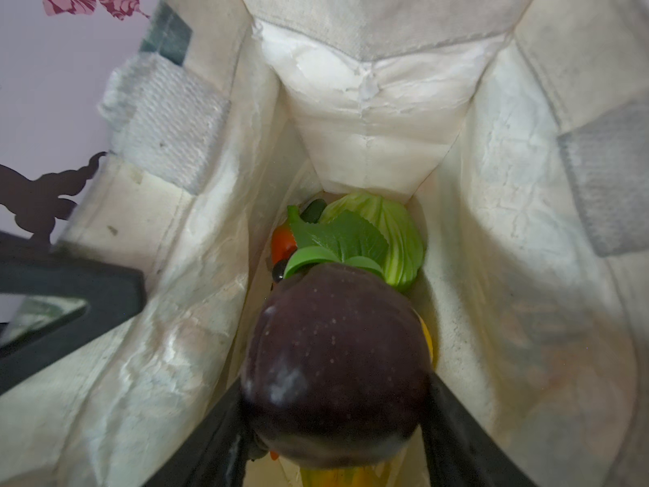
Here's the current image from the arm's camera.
Where in the image do you see the green cabbage, and how far from the camera (in cm)? If it isn't there, say not visible.
(395, 235), 22.2 centimetres
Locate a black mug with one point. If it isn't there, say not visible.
not visible
How far apart, point to point, are the spot at (46, 440) and the spot at (70, 49)?
They're about 53.7 centimetres apart.
